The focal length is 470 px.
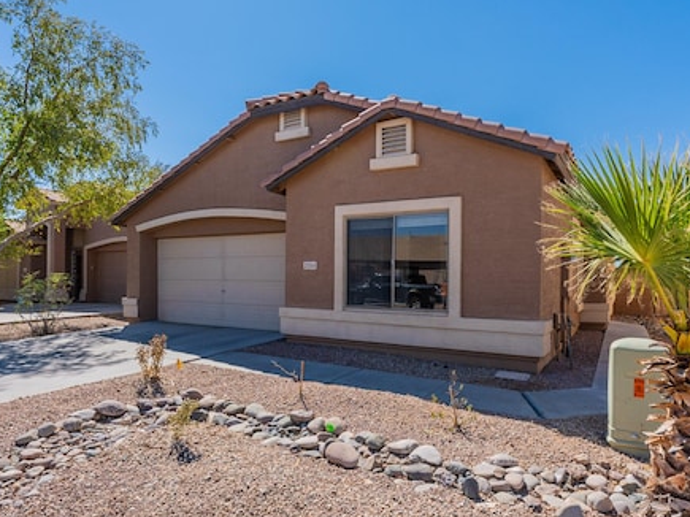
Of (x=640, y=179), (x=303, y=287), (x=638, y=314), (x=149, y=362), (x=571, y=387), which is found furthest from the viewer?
(x=638, y=314)

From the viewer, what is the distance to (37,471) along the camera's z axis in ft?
14.5

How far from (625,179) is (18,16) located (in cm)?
1403

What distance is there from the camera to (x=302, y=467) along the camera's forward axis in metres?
4.20

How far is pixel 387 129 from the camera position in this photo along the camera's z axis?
937cm

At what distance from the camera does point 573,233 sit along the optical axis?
351cm

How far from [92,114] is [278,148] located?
4.89 m

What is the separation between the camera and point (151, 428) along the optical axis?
5300 millimetres

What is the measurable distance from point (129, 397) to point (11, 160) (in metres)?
8.73

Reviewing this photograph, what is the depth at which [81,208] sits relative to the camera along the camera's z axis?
14897 millimetres

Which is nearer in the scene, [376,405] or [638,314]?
[376,405]

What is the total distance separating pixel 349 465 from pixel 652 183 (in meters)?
3.37

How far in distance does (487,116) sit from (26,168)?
11.1 meters

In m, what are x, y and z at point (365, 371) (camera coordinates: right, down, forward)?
(0.38, 1.98, 8.10)

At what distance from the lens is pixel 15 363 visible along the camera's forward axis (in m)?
9.02

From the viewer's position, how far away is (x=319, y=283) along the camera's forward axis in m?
10.2

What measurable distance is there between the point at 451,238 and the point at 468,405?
3.36 m

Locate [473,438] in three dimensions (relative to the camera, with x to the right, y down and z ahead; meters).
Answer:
(1.40, 1.95, 4.91)

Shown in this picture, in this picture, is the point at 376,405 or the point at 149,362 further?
the point at 149,362

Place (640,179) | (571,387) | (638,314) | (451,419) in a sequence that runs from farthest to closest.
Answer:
(638,314)
(571,387)
(451,419)
(640,179)

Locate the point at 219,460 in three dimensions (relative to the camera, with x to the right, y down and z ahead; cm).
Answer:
(-114, 187, 434)

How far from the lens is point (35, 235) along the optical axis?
22.9m

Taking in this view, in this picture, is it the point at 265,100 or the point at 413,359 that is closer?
the point at 413,359
